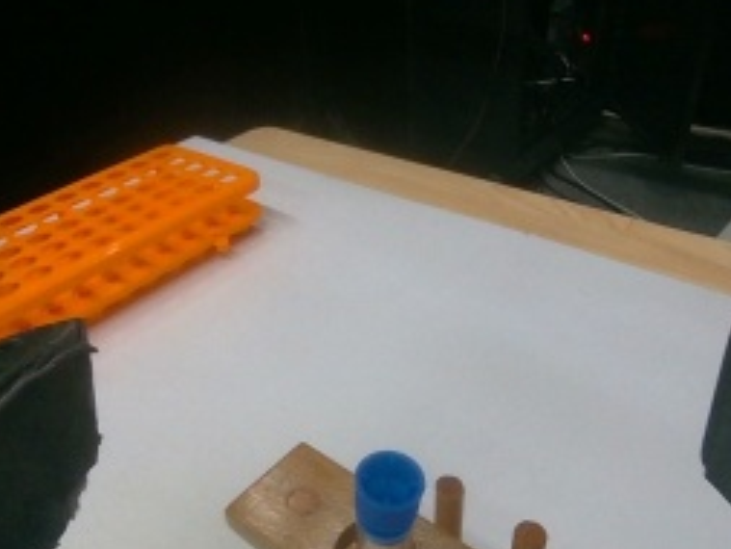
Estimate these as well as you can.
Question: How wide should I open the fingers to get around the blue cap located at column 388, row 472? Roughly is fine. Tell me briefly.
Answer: About 14 mm, judging by the image.

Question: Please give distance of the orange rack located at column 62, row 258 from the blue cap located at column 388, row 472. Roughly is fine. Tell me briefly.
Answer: I get 328 mm.

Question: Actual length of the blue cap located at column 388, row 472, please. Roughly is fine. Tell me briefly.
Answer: I'd put the blue cap located at column 388, row 472 at 22 mm.

